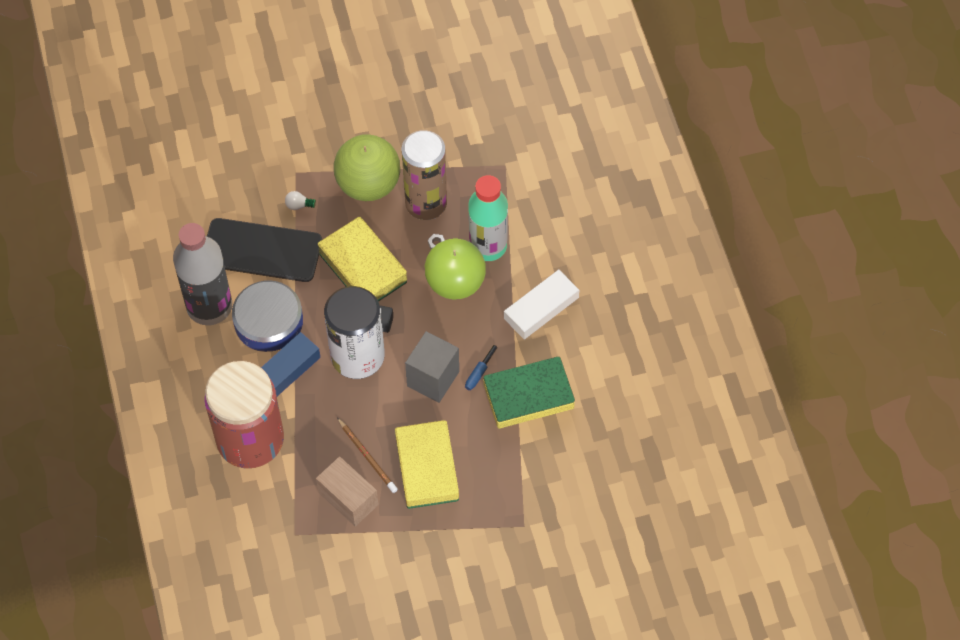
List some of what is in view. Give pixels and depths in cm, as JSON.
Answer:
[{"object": "sponge", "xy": [427, 464], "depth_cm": 244.3}]

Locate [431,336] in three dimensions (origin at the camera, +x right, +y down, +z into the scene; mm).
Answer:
(-58, 20, 2478)

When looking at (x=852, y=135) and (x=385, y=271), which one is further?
(x=852, y=135)

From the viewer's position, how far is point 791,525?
2.43 m

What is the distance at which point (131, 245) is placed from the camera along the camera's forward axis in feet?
8.57

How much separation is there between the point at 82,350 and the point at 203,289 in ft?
3.50

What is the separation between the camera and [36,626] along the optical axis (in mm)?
3263

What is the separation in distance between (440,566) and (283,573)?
18.2cm

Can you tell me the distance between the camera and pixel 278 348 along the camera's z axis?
2534mm

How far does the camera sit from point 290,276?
101.65 inches

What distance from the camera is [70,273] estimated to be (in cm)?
355.7

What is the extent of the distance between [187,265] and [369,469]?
32.3cm

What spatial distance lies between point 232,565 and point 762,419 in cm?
65.4

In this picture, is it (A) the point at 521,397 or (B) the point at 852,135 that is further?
(B) the point at 852,135

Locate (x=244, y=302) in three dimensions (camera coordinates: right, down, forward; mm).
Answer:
(-287, -21, 2534)

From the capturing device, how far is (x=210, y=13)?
2779mm

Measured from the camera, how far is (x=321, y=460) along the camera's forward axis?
2.48 m

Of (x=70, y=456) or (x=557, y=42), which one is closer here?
(x=557, y=42)
